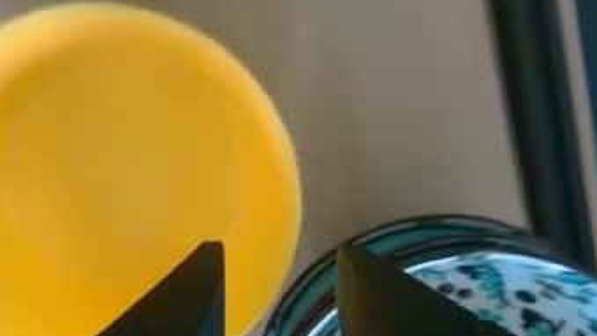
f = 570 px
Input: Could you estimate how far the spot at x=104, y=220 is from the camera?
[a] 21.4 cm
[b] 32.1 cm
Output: a
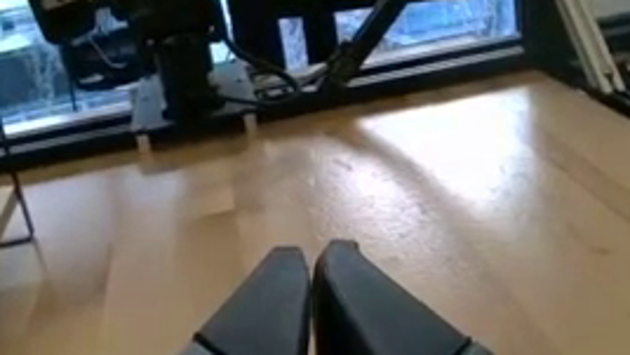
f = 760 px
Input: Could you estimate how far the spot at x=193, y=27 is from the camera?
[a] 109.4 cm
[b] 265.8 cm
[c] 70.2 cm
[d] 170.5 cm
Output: c
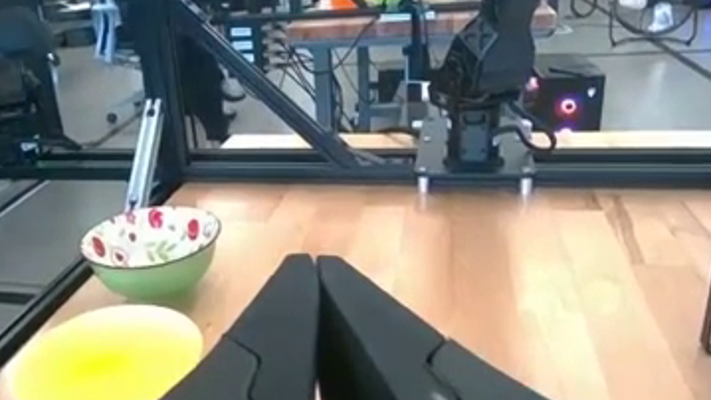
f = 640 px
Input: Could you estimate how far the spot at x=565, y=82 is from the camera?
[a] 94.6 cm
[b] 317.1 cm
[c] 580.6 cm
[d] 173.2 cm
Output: b
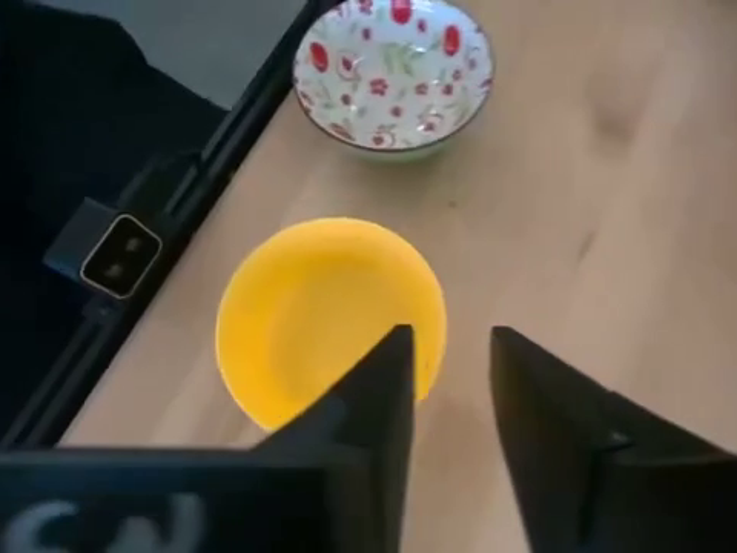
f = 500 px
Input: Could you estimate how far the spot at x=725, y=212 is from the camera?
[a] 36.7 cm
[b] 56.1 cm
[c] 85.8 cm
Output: a
